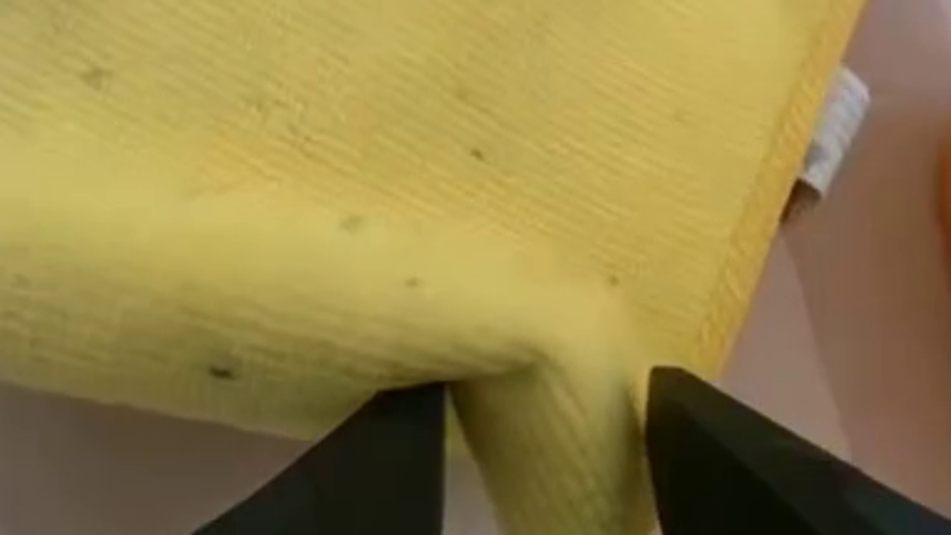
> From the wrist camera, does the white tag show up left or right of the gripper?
right
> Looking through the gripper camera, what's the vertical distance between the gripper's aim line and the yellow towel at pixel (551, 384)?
0.8 cm up
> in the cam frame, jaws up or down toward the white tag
up
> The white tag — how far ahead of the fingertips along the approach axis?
4.4 cm
